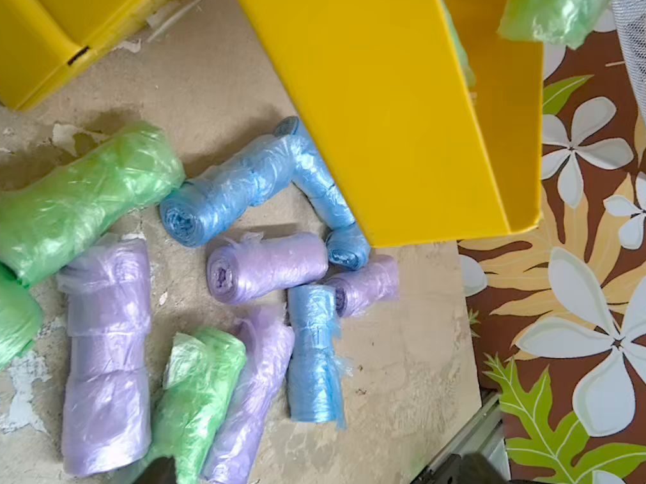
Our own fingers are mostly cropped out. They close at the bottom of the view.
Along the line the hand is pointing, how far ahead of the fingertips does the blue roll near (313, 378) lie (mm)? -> The blue roll near (313, 378): 184 millimetres.
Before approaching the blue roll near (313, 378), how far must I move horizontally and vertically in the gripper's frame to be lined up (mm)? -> Move the gripper 8 millimetres left and 149 millimetres down.
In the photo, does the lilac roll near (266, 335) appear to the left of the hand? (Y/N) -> Y.
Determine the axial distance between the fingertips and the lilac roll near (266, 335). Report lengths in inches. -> 6.6 inches ahead.
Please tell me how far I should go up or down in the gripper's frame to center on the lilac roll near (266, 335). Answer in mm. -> Move 98 millimetres down.
